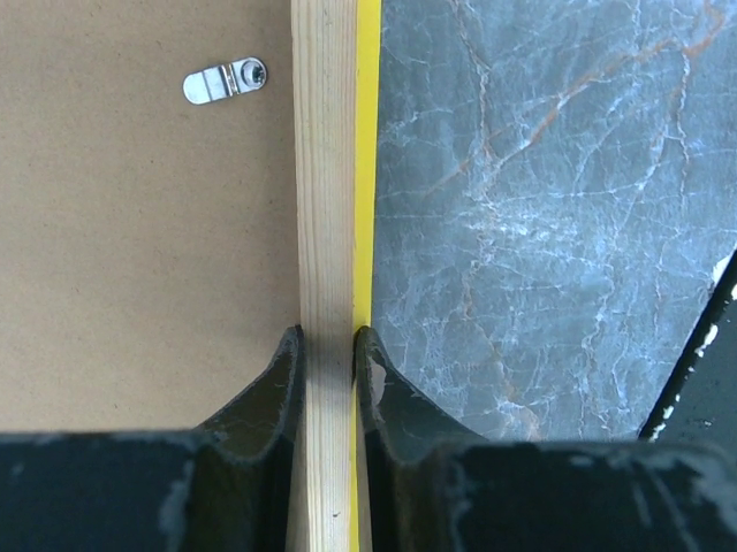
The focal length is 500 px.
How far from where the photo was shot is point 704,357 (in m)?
0.214

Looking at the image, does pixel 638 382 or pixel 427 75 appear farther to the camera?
pixel 638 382

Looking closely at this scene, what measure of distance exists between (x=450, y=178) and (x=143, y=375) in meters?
0.166

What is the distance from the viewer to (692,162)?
0.593ft

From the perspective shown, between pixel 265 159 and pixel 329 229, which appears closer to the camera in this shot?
pixel 329 229

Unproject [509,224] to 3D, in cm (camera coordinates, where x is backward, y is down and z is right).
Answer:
(-19.6, -2.0, 5.4)

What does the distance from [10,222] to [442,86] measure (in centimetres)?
18.3

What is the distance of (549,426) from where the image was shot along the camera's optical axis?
0.236 m

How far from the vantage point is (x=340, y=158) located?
127 mm

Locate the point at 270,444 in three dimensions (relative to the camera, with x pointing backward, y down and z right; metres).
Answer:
(-0.067, 0.023, -0.014)

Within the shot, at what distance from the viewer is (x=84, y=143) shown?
18.2 centimetres

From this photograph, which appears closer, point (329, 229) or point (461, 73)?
point (329, 229)

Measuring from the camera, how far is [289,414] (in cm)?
8.6

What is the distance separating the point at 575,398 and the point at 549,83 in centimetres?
13.7

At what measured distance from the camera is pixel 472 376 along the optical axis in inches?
8.97

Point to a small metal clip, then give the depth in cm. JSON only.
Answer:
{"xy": [226, 81], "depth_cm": 16.7}

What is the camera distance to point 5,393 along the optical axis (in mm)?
246

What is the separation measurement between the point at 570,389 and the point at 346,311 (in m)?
0.133
